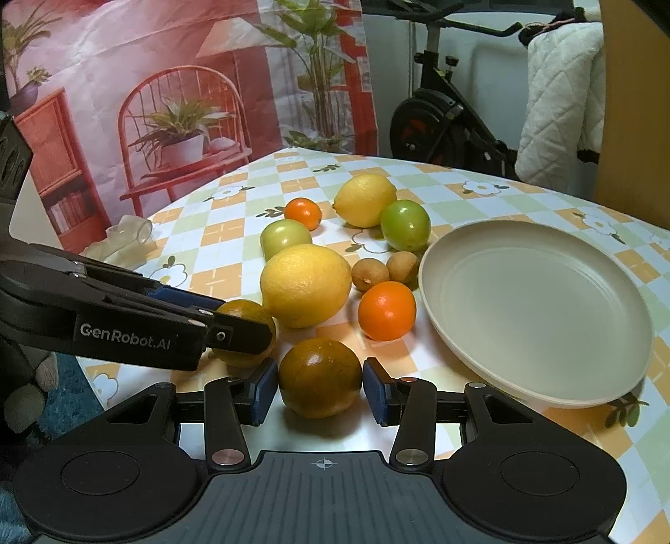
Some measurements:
> How far from the camera would you say point (186, 163) is?
87.6 cm.
> In this picture, how far from the camera is point (483, 148)?
77.3 cm.
> how far is point (413, 404) from point (451, 160) in real life
127.9 cm.
> Check whether point (451, 160) lies at a greater depth than point (413, 404).
Yes.
> Tell me whether point (207, 230) is closer to the camera than point (157, 102).
Yes.
> For this image, determine the depth of point (68, 230).
75.4 cm.
> How far apart are point (157, 102) and point (68, 230) in real space, point to point?
49.7 cm.
